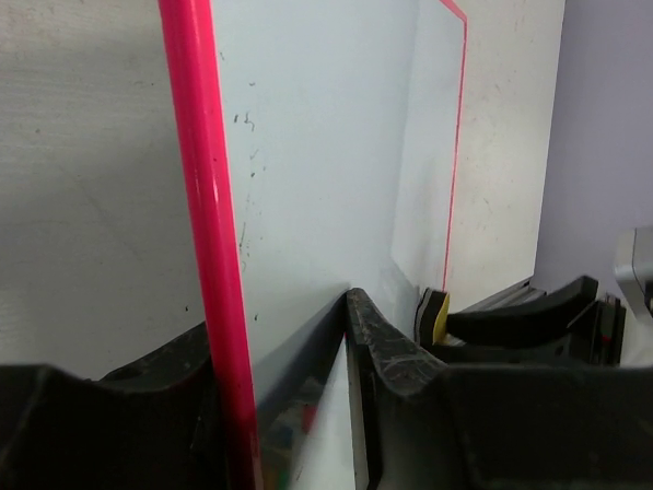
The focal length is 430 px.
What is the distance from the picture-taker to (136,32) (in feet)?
0.727

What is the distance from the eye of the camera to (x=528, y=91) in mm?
621

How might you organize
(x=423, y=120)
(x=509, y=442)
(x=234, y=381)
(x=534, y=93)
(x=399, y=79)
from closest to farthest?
(x=509, y=442) < (x=234, y=381) < (x=399, y=79) < (x=423, y=120) < (x=534, y=93)

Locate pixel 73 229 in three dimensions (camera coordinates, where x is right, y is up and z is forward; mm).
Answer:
(-128, 8, 214)

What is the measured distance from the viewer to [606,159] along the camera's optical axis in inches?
28.14

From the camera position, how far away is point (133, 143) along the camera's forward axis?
23.0 centimetres

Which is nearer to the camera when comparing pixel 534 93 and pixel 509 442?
pixel 509 442

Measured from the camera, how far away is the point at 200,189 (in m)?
0.076

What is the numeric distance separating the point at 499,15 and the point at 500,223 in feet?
0.876

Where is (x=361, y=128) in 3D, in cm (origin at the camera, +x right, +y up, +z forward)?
(1.2, 4.1, 15.3)

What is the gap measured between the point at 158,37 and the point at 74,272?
133 mm

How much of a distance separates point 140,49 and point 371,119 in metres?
0.143

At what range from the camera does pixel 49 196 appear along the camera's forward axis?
20.4 cm

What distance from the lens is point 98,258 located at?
8.85 inches

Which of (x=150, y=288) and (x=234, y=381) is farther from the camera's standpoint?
(x=150, y=288)

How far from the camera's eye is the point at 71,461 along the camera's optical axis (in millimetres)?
31

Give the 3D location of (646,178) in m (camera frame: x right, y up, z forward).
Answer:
(0.509, 0.105, 0.685)

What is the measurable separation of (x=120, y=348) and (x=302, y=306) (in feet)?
0.546

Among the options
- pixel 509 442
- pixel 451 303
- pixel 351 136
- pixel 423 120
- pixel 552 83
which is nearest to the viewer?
pixel 509 442

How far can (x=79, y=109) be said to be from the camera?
208mm

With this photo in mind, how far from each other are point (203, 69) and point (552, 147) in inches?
32.45

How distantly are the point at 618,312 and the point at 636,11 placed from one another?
63.3 cm
